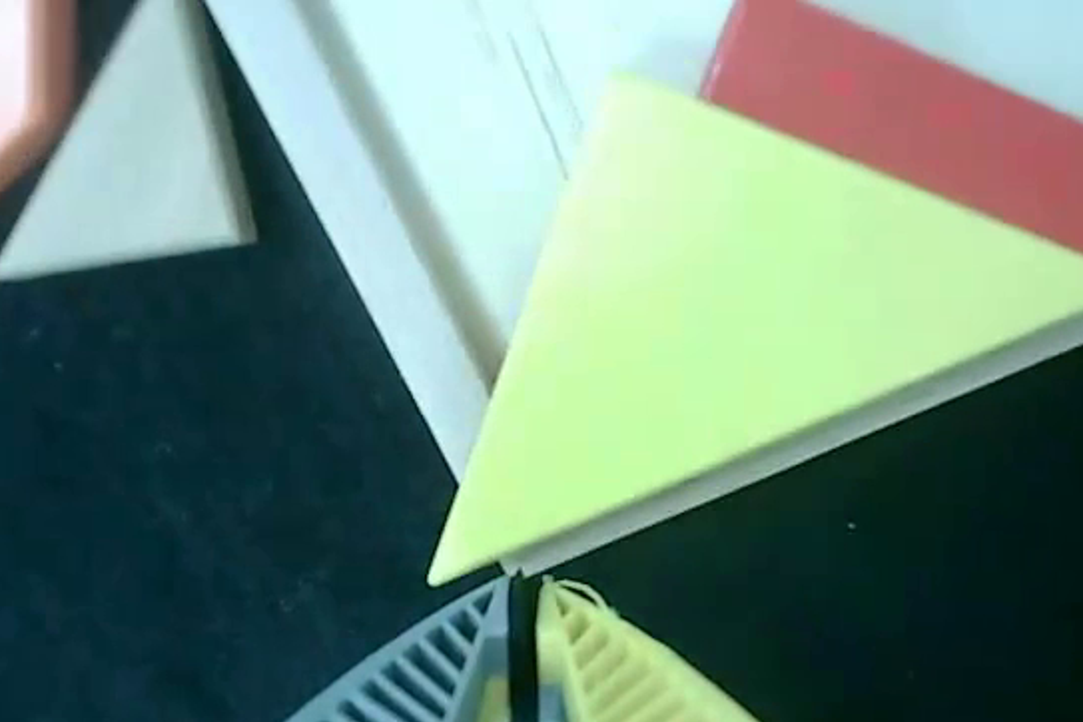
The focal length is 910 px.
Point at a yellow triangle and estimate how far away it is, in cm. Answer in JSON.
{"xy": [748, 340], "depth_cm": 11.4}
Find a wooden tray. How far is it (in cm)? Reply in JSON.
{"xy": [379, 262], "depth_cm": 12.0}
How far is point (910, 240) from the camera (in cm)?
11.1
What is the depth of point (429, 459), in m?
0.13
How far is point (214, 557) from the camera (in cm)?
13.9
